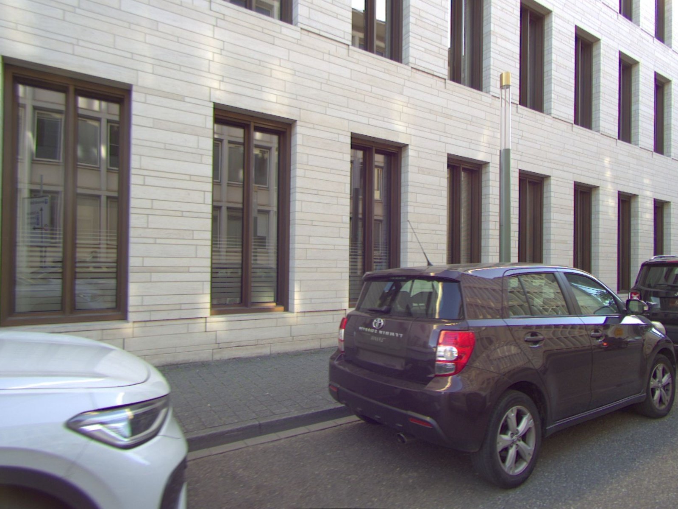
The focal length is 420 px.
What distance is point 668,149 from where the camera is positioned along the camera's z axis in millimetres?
14496

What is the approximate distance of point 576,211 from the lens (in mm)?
12258

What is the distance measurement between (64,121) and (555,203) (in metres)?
10.6

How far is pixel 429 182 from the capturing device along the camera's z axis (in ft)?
27.6

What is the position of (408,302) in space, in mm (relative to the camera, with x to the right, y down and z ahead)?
(603, 397, 3596)

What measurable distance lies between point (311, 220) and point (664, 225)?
14085mm

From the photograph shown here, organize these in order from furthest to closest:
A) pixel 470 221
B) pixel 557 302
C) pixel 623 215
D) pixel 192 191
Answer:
pixel 623 215 → pixel 470 221 → pixel 192 191 → pixel 557 302

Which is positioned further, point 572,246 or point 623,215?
point 623,215

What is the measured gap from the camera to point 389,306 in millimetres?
3356

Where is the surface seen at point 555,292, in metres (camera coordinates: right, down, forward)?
(1.88, 0.31, 3.59)

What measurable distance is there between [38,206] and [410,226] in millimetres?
12663

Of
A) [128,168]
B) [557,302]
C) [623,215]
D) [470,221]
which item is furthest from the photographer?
[623,215]

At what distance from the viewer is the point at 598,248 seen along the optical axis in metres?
11.9

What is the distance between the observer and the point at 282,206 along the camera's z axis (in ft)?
22.8

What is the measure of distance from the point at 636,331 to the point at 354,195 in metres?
7.48

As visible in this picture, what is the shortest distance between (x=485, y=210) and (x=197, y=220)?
6.36 metres

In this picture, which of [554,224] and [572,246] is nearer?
[554,224]

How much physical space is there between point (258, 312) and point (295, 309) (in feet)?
2.08

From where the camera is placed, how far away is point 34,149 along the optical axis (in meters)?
9.49

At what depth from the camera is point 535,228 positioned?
10.8 metres

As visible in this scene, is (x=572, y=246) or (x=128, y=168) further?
(x=572, y=246)

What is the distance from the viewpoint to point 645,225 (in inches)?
534

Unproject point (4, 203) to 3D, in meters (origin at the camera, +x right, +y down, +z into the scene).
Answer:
(-3.98, -0.58, 5.03)
